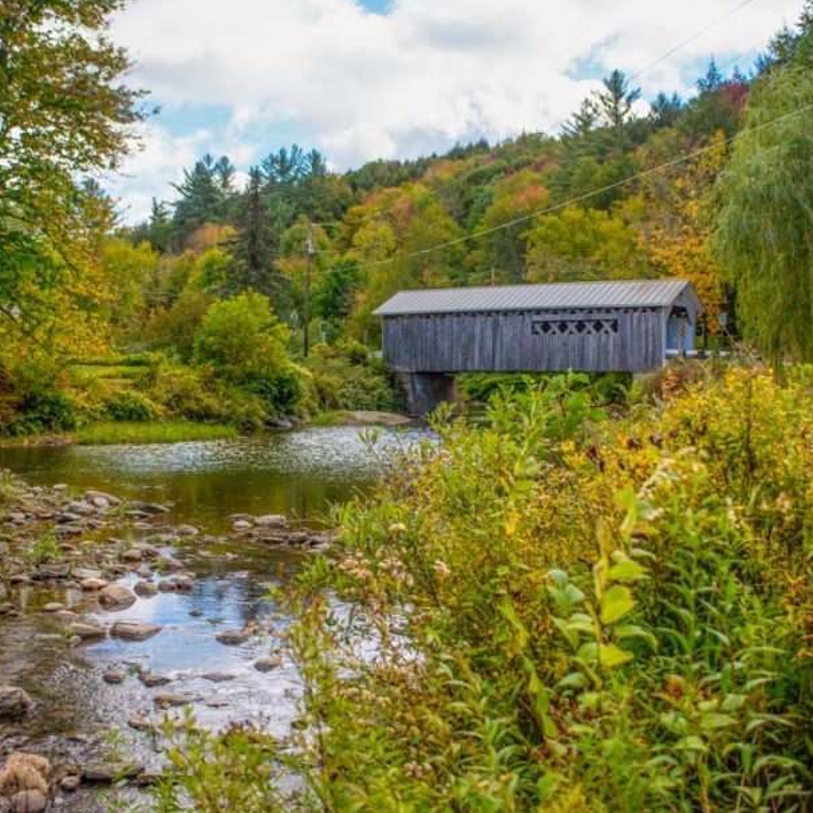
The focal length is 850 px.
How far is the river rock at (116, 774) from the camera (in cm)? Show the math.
Opposite edges: (80, 776), (144, 769)
Physical span: about 33.7 cm
Span in the image = sqrt((144 - 80)^2 + (776 - 769)^2) = 64 px
Distance from the camera = focal length * physical span / span in the image = 850 * 33.7 / 64 = 447.6 cm
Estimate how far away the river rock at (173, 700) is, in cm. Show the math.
Opposite edges: (153, 700), (198, 699)
Physical span: about 29.1 cm
Span in the image = sqrt((198 - 153)^2 + (700 - 699)^2) = 45 px
Distance from the camera = focal length * physical span / span in the image = 850 * 29.1 / 45 = 549.7 cm
